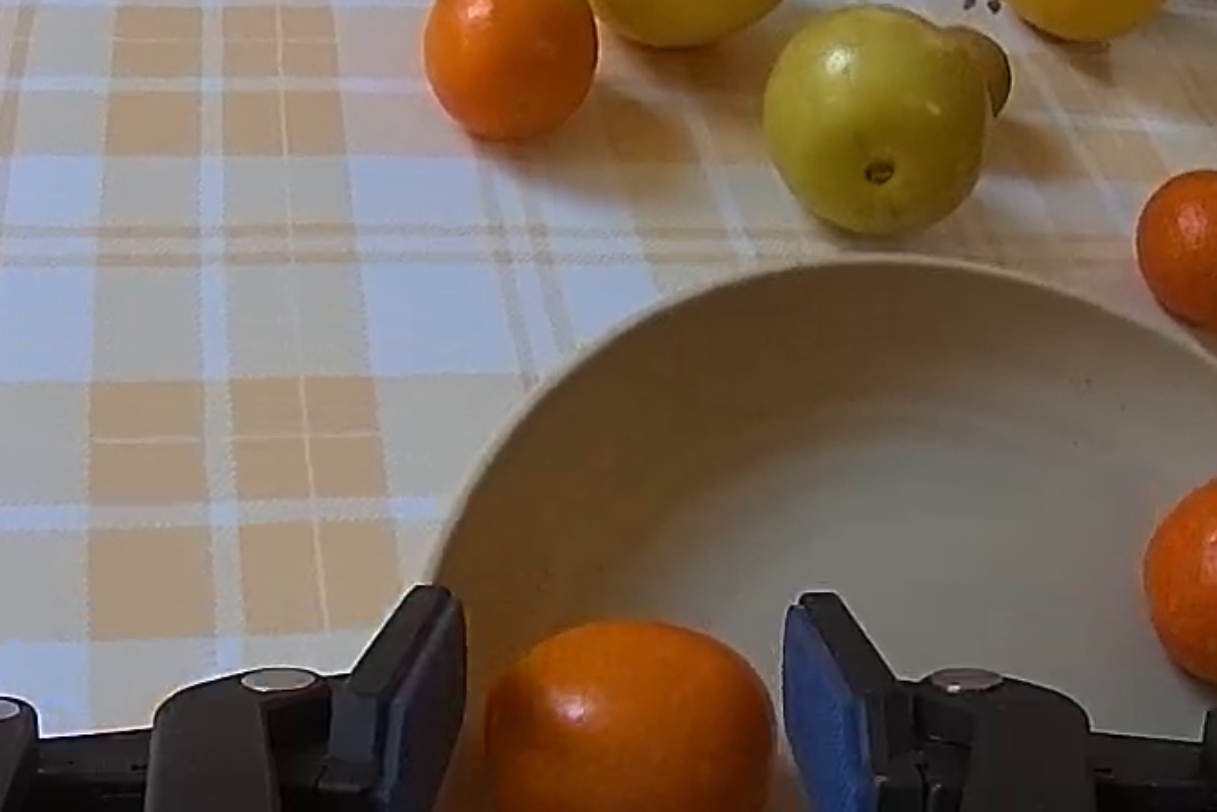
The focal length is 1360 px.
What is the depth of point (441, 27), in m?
0.267
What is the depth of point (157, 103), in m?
0.266
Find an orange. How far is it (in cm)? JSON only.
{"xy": [506, 38], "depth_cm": 26.3}
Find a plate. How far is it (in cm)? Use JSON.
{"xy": [946, 445], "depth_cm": 24.4}
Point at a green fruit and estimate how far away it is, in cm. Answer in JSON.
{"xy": [875, 103], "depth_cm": 26.1}
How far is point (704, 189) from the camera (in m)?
0.286
